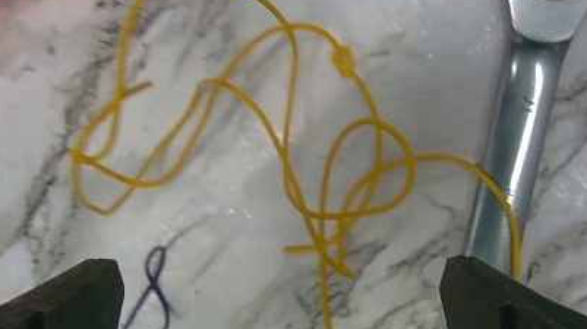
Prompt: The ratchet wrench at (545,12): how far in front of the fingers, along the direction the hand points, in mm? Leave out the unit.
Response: 68

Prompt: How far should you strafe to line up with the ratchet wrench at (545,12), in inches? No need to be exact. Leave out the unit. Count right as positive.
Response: 3

